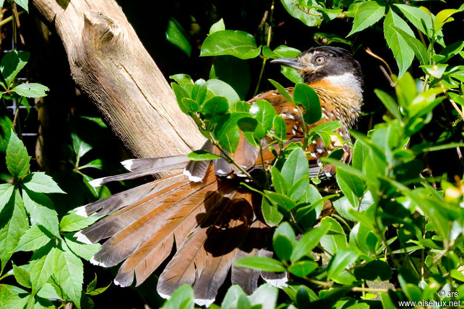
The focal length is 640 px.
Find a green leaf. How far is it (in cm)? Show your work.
Location: (398, 40)
Opposite edges: (390, 9), (405, 71)
Apparent span = sqrt((405 - 390)^2 + (71 - 9)^2) = 64 px
True span: about 5.7 cm
Distance = focal length * true span / apparent span = 640 * 5.7 / 64 = 57.0 cm
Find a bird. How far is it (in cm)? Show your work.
Location: (216, 194)
Opposite edges: (114, 280), (362, 78)
Apparent span = sqrt((362 - 114)^2 + (280 - 78)^2) = 320 px
True span: about 26.6 cm
Distance = focal length * true span / apparent span = 640 * 26.6 / 320 = 53.2 cm
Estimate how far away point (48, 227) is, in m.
0.536
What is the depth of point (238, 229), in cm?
51.8
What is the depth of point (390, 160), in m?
0.360
